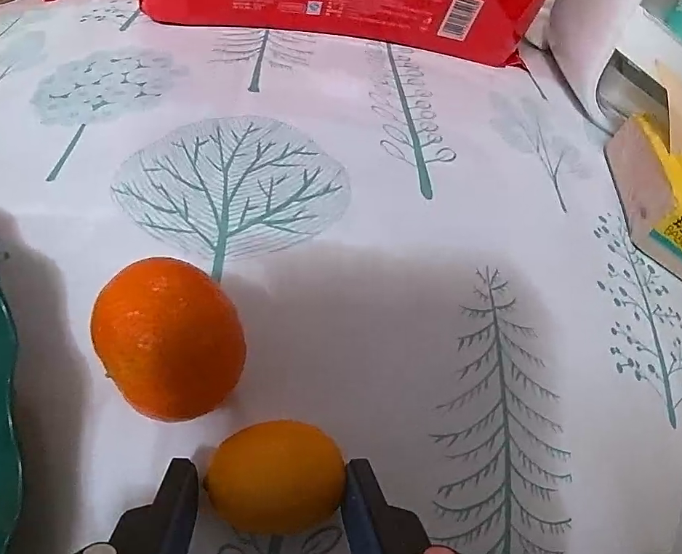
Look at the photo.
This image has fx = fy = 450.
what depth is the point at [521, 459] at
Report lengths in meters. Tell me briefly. Looking through the camera, the point at [521, 459] is about 0.144 m away.
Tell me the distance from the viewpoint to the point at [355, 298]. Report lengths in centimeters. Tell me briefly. The camera is separated from the point at [355, 298] by 16.3 cm.
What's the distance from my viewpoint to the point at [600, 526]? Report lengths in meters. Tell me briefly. From the lens, the point at [600, 526] is about 0.136 m away.
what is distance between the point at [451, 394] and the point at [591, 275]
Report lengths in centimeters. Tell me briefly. The real-world distance between the point at [451, 394] and the point at [591, 275] is approximately 11.7 cm.
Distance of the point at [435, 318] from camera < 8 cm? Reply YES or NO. NO
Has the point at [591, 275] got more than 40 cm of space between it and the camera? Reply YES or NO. NO
